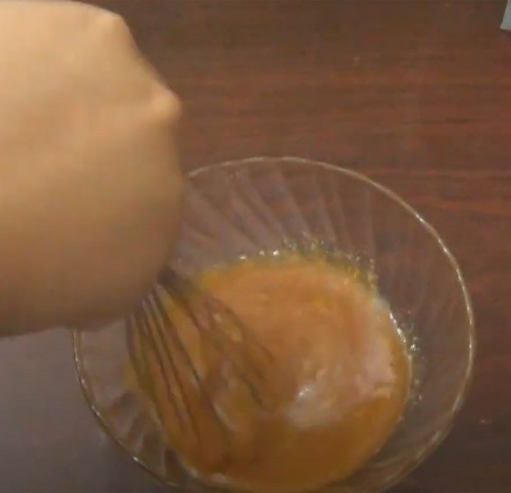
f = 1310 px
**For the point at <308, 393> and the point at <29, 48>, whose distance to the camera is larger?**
The point at <308, 393>

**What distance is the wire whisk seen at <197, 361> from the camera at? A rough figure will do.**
27 in

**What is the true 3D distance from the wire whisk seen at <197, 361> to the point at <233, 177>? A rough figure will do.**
4 in

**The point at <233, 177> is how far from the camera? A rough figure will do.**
28 in

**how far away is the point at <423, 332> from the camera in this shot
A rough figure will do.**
28 in

